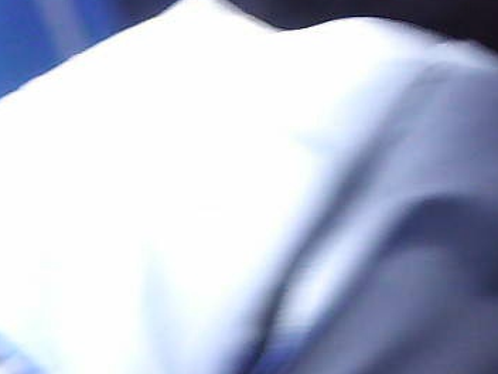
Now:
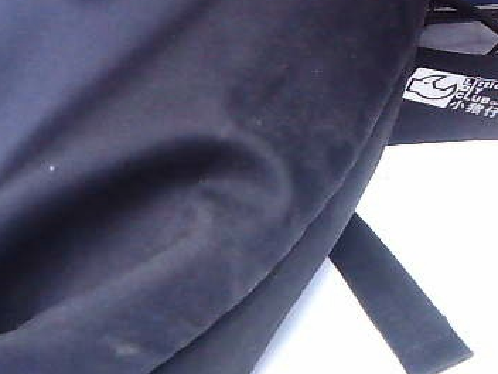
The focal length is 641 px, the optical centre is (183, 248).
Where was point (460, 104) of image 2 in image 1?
out of view
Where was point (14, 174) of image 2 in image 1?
out of view
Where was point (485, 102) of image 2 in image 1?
out of view
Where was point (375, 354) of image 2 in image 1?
out of view
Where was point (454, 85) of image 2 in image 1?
out of view
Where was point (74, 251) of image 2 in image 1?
out of view
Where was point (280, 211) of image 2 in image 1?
out of view
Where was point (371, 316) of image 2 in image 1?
out of view
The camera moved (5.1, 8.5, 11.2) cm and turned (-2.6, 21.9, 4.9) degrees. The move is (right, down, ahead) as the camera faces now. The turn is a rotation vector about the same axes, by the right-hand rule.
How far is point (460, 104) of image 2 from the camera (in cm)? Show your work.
Same point in image 1: out of view, so can't triangulate
Depth by eye ~ 41.1 cm
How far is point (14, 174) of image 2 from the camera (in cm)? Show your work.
Same point in image 1: out of view, so can't triangulate
Depth by eye ~ 18.3 cm
